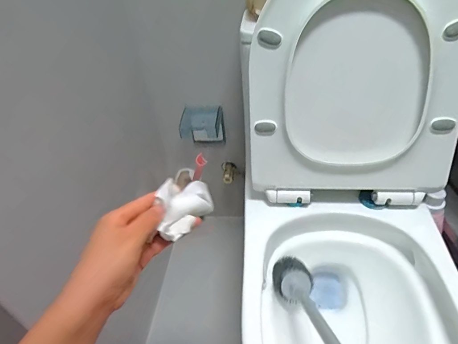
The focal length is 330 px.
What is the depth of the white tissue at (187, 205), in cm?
36.5
